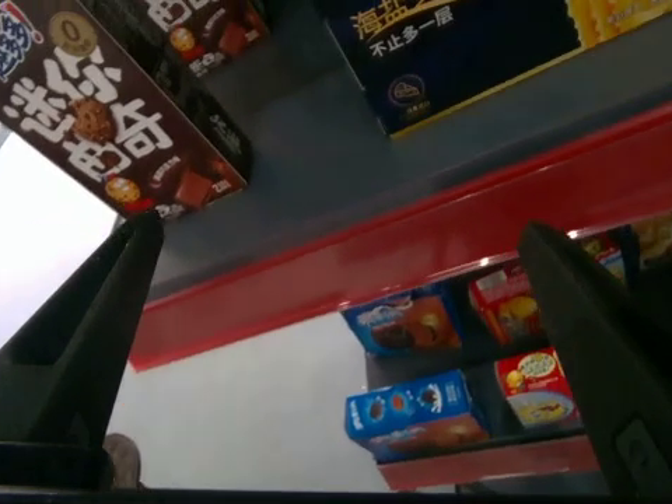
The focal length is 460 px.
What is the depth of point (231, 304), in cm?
25.2
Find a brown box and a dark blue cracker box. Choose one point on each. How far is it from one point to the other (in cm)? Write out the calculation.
Brown box: at (212, 27), depth ≈ 39.0 cm
Dark blue cracker box: at (405, 324), depth ≈ 56.9 cm
Gap across the image ≈ 34.5 cm
Depth gap = 56.9 - 39.0 = 17.9 cm
Total distance = sqrt(gap across the image^2 + depth gap^2) = sqrt(34.5^2 + 17.9^2) = 38.9 cm
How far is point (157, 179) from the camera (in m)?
0.27
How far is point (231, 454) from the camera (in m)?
1.21
